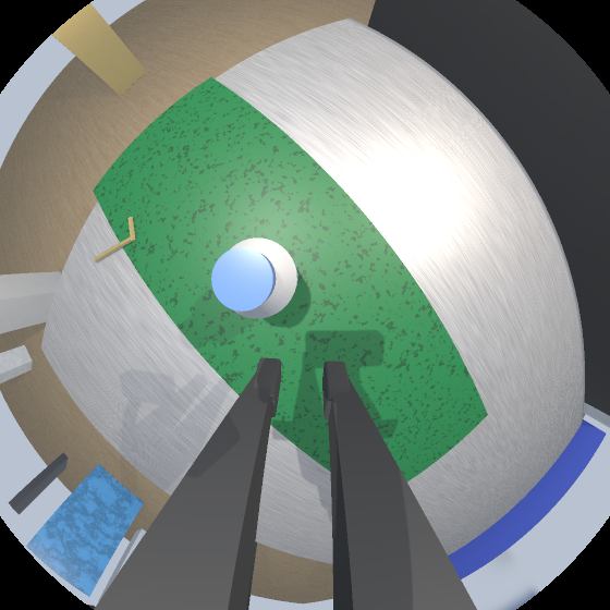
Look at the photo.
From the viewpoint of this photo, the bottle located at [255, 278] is 104 mm away.
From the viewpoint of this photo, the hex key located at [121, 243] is 208 mm away.
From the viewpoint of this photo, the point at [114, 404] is 242 mm away.
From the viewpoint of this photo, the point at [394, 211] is 219 mm away.
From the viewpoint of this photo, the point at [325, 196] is 216 mm away.
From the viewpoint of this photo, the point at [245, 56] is 778 mm away.
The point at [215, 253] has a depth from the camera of 220 mm.
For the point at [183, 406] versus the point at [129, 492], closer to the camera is the point at [183, 406].
